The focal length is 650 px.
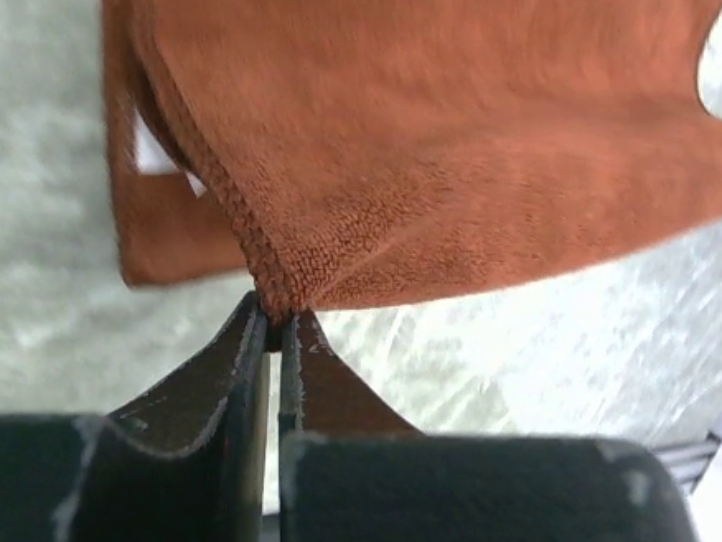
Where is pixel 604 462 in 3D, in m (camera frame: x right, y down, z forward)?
(0.012, 0.010, 0.035)

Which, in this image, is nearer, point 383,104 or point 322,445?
point 322,445

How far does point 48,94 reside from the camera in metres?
0.173

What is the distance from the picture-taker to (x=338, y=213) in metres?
0.159

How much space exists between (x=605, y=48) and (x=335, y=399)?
0.268 metres

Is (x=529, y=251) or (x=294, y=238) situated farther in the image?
(x=529, y=251)

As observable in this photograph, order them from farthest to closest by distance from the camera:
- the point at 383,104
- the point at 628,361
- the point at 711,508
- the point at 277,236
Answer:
the point at 711,508
the point at 628,361
the point at 383,104
the point at 277,236

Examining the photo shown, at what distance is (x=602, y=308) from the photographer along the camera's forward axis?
431 millimetres

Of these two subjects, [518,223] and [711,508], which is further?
[711,508]

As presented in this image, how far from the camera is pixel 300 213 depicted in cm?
15.3

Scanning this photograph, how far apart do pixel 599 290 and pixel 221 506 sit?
0.396 m

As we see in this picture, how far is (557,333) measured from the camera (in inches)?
16.18

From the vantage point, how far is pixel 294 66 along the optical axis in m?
0.205

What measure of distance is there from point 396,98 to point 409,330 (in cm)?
13.1

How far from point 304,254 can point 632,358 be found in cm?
41.2

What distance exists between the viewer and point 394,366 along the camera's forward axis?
327 millimetres

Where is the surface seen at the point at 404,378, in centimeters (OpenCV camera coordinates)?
(2.2, 5.4, 33.6)

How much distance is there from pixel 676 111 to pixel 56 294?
0.985ft

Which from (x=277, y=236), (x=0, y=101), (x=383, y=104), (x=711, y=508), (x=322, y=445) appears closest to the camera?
(x=322, y=445)

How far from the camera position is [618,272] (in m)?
0.423

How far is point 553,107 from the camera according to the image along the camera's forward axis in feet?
0.904

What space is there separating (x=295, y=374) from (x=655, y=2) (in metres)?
0.290

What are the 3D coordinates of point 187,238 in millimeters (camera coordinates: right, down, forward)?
(-58, -11, 212)
